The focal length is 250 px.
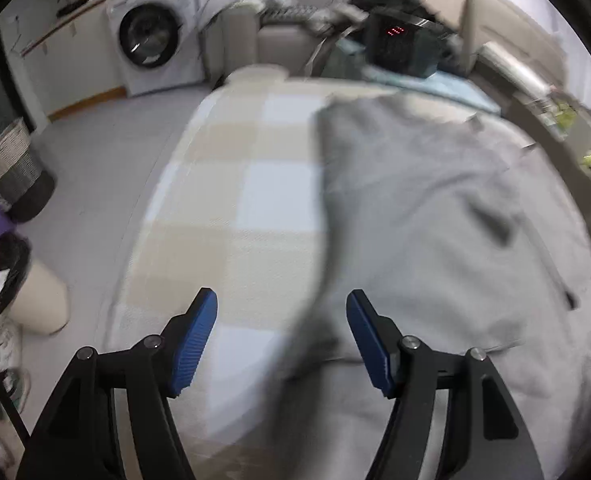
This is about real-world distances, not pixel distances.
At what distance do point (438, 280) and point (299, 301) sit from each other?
0.354 feet

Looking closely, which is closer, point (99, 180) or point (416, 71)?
point (416, 71)

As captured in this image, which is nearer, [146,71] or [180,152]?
[180,152]

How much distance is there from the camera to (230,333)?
0.158 metres

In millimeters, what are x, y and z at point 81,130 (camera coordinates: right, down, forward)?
(-1808, -918, 1347)

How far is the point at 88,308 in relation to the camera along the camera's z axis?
26.00 inches

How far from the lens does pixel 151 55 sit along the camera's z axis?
1241 millimetres

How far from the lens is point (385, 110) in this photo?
0.329m

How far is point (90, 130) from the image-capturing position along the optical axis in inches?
52.33

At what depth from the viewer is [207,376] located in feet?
0.467

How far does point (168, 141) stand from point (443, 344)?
1.431 m

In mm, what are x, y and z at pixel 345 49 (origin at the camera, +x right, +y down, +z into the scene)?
(260, -917, 919)

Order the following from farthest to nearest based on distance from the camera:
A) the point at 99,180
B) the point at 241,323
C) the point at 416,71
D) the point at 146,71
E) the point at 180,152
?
the point at 146,71 > the point at 99,180 > the point at 416,71 > the point at 180,152 > the point at 241,323

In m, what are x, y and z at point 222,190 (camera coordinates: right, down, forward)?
(-0.070, -0.048, 0.228)

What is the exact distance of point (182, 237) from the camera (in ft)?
0.655

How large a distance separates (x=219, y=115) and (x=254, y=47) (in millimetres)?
1415

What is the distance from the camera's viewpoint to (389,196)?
20.9 cm

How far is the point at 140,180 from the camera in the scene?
99.8 centimetres

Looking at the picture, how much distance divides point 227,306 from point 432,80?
3.778 feet

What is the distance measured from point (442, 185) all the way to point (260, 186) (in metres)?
0.190

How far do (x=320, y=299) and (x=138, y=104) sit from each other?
2.123m

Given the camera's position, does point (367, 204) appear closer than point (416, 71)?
Yes

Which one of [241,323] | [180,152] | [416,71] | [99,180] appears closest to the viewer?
[241,323]
